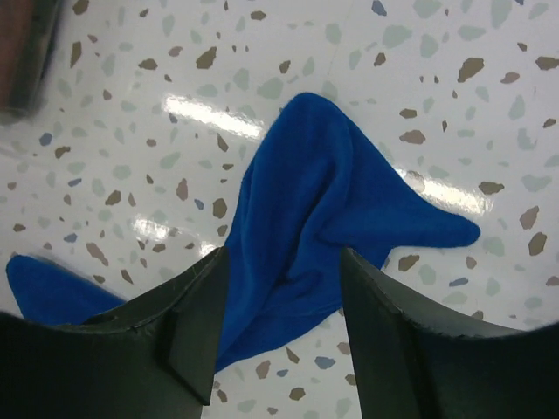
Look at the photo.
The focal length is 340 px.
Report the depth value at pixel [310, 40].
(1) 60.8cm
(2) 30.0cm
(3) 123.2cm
(2) 30.0cm
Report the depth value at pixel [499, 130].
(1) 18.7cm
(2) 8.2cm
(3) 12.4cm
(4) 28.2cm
(4) 28.2cm
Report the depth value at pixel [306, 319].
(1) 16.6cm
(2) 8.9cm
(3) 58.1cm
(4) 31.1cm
(4) 31.1cm
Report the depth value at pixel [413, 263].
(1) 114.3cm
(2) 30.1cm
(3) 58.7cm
(2) 30.1cm
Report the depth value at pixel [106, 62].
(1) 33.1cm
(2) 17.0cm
(1) 33.1cm
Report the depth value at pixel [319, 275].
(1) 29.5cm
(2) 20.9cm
(1) 29.5cm
